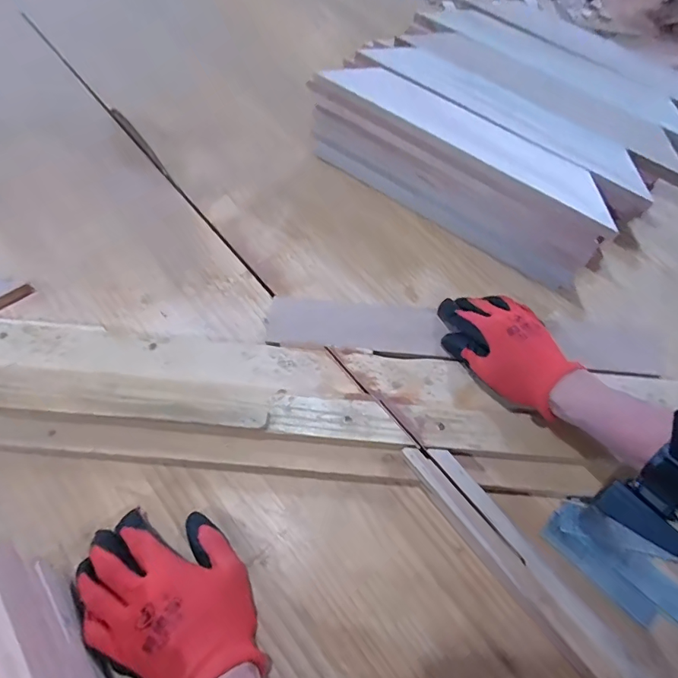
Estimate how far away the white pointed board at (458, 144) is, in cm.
50.3
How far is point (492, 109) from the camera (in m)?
0.52
